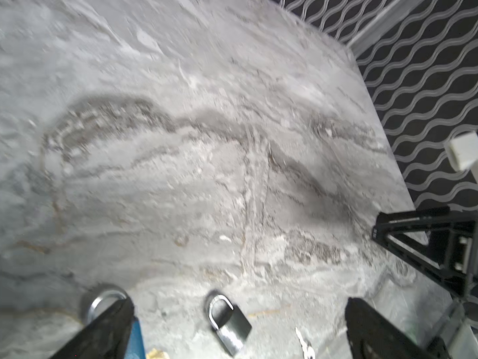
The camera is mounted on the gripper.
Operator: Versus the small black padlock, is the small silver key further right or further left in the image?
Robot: right
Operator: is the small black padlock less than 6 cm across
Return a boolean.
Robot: true
